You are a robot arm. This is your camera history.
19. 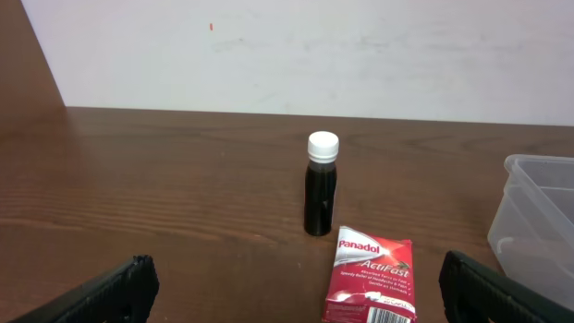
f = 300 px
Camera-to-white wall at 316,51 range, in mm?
546 millimetres
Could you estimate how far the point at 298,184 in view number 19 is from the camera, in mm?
416 millimetres
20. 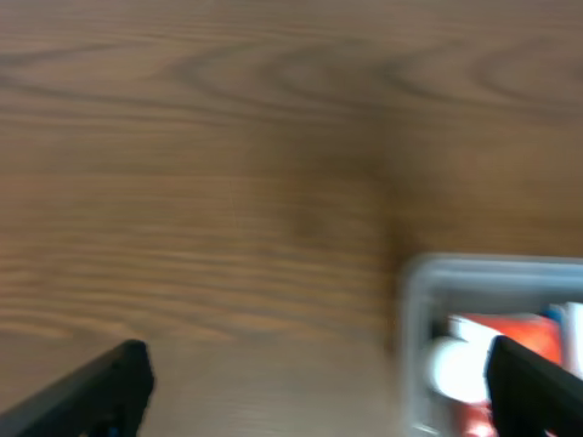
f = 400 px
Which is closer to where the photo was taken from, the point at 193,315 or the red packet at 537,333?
the red packet at 537,333
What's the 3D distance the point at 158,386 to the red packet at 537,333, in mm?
287 millimetres
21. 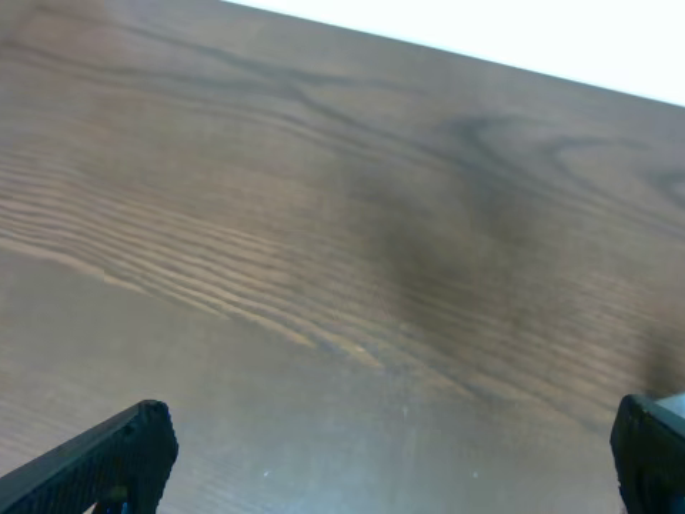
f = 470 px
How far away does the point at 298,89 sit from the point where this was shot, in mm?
499 millimetres
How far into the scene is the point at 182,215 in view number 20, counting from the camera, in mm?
354 millimetres
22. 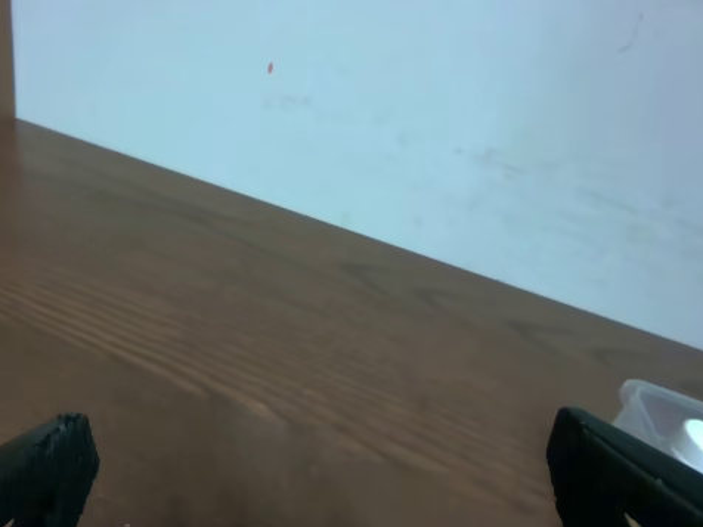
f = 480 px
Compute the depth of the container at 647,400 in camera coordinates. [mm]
317 millimetres
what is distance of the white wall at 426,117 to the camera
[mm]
572 millimetres
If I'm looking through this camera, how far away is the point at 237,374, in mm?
360 millimetres
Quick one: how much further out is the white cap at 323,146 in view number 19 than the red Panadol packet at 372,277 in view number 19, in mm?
39 millimetres
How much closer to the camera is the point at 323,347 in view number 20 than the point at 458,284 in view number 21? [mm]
87 millimetres
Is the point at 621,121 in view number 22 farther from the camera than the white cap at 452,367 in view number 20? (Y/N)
Y
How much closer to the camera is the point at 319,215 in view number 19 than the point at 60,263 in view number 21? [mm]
122 millimetres
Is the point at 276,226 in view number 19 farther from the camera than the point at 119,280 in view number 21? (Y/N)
N
